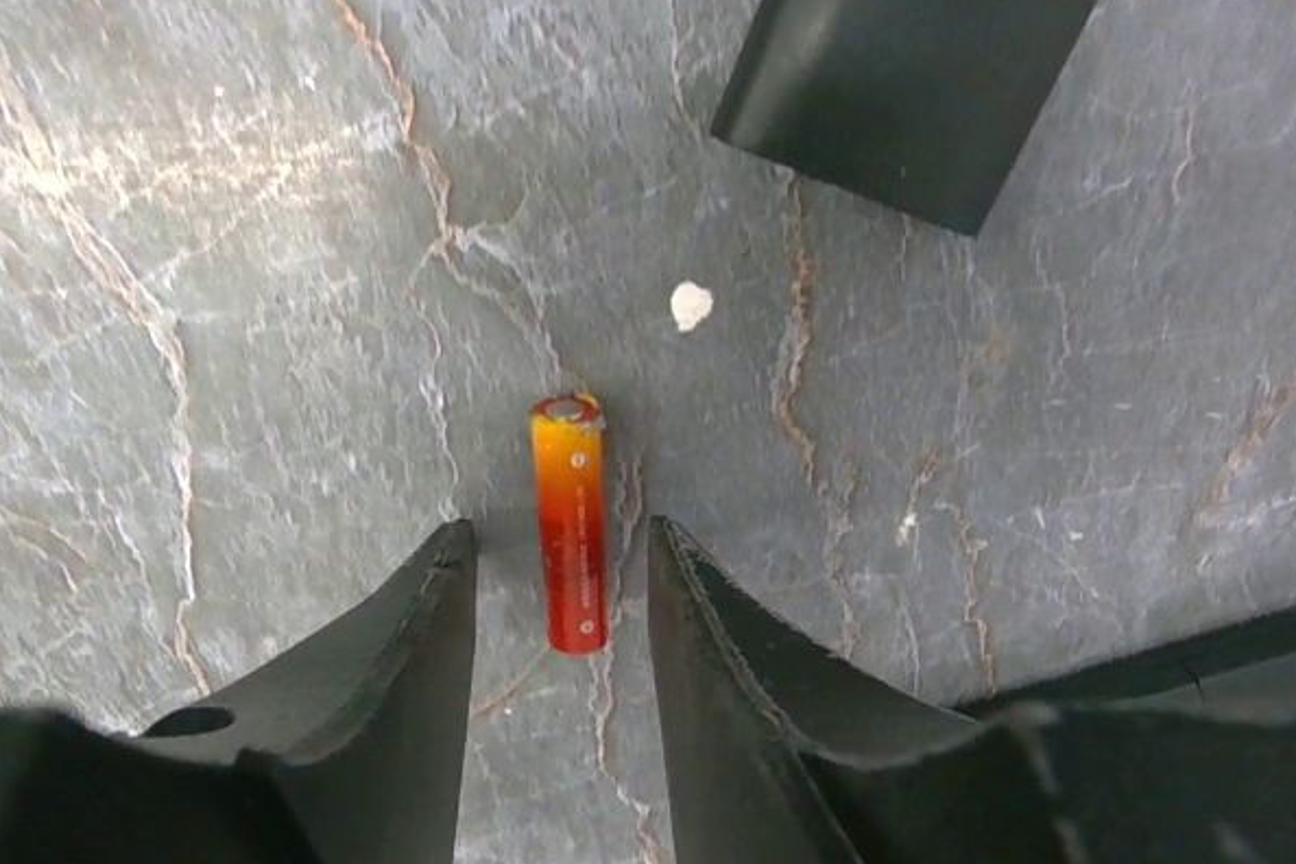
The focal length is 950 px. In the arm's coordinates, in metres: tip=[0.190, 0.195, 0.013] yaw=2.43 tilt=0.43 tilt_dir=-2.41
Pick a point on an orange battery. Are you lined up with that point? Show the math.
Orange battery: at (564, 417)
Going straight down, the gripper lands at: (560, 538)
Error right in the picture ≈ 0.001 m
Error up in the picture ≈ 0.022 m
Picture right, in the arm's axes = (cos(yaw), sin(yaw)) = (cos(2.43), sin(2.43)) = (-0.757, 0.653)
Picture up, in the arm's axes = (-sin(yaw), cos(yaw)) = (-0.653, -0.757)
Move = error right * picture right + error up * picture up = 0.001 * (-0.757, 0.653) + 0.022 * (-0.653, -0.757) = (-0.015, -0.016) m
Target = tip + move = (0.190, 0.195) + (-0.015, -0.016) = (0.175, 0.179) m
Distance to move = sqrt((-0.015)^2 + (-0.016)^2) = 0.022 m
Lined up (within 0.02 m)? 0.022 >= 0.02, so no
